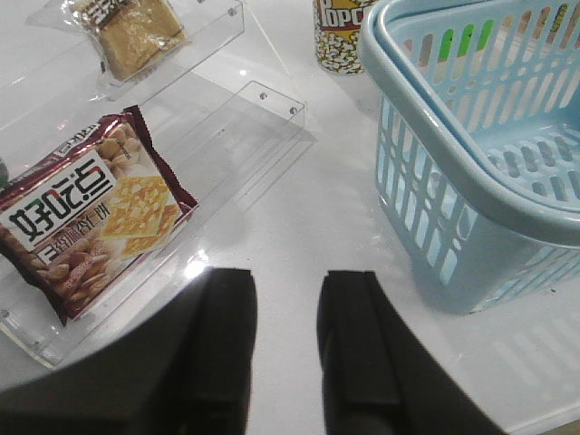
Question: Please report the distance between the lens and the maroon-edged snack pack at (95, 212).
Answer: 34.7 centimeters.

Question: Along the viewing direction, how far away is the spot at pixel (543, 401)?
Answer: Looks like 33.8 centimeters.

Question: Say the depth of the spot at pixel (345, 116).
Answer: 53.4 centimeters from the camera.

